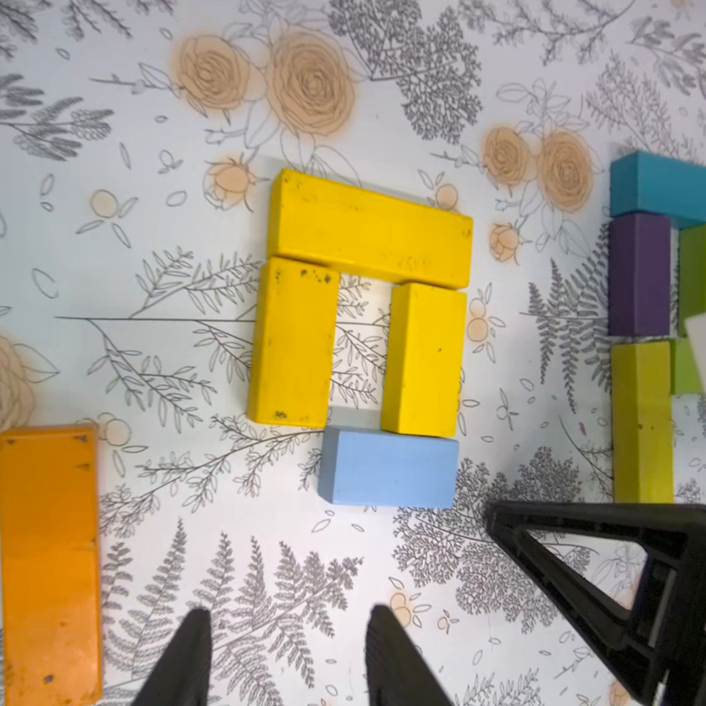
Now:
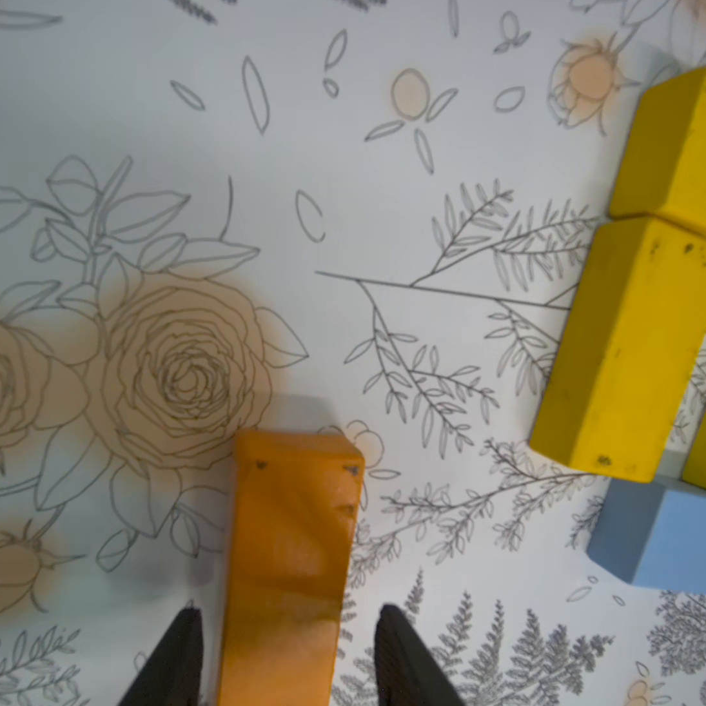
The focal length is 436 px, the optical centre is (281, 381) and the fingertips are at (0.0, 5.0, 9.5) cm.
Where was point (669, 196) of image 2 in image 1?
[280, 243]
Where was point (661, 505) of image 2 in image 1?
[338, 442]
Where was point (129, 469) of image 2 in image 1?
out of view
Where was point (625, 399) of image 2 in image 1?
[285, 371]
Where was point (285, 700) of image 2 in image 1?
[58, 618]
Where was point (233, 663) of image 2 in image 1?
[12, 595]
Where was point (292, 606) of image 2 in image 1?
[52, 545]
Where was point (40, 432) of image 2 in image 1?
out of view
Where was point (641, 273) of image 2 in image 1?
[273, 290]
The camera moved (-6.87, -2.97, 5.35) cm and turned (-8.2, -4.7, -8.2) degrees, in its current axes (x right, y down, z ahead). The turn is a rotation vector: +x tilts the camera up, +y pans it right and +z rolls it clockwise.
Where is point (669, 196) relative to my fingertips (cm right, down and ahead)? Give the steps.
Same point in image 1: (280, 243)
Lens distortion: small
With the camera's turn undone = (280, 243) rotated by (8.2, 4.7, 8.2) degrees = (342, 174)
Parallax in x = 342 - 669 = -327 px
Pixels from centre = 342 - 281 = 61 px
Depth = (focal length × move right - pixels from centre × move ahead) / parallax = (436 × (-6.87) - 61 × 5.35) / (-327) = (-2995.32 - 326.35) / (-327) = -3321.67 / (-327) = 10.2 cm
Right of the camera ≈ 9.1 cm
Down from the camera ≈ -4.1 cm
From the fingertips = (right, down, depth) - fingertips = (9.1, -4.1, 10.2) - (0.0, 5.0, 9.5) = (9.1, -9.1, 0.7) cm
Would the fingertips close on that exact spot? no
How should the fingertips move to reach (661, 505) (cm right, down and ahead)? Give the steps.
Same point in image 1: (338, 442)
Lens distortion: small
With the camera's turn undone = (338, 442) rotated by (8.2, 4.7, 8.2) degrees = (369, 390)
Parallax in x = 369 - 661 = -292 px
Pixels from centre = 369 - 281 = 88 px
Depth = (focal length × move right - pixels from centre × move ahead) / parallax = (436 × (-6.87) - 88 × 5.35) / (-292) = (-2995.32 - 470.8) / (-292) = -3466.12 / (-292) = 11.9 cm
Right of the camera ≈ 10.4 cm
Down from the camera ≈ 3.2 cm
From the fingertips = (right, down, depth) - fingertips = (10.4, 3.2, 11.9) - (0.0, 5.0, 9.5) = (10.4, -1.8, 2.4) cm
Would the fingertips close on that exact spot? no
